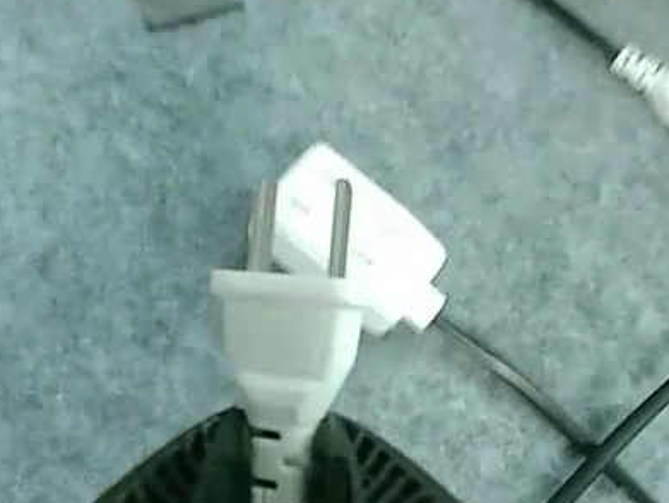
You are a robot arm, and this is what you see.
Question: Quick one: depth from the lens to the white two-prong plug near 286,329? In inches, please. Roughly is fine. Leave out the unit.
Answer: 4

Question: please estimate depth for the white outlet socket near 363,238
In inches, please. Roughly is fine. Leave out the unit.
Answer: 8

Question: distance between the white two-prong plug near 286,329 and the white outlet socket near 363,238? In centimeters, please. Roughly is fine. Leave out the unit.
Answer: 10

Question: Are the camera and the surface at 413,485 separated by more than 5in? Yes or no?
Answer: no

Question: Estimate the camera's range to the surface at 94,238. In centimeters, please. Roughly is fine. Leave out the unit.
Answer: 21

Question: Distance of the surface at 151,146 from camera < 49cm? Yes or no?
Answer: yes

